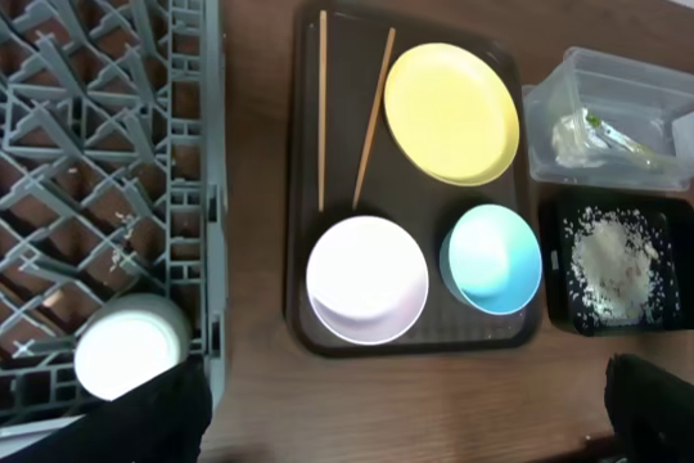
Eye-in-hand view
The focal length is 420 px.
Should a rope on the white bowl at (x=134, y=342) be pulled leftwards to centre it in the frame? no
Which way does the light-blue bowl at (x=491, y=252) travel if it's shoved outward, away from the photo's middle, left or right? right
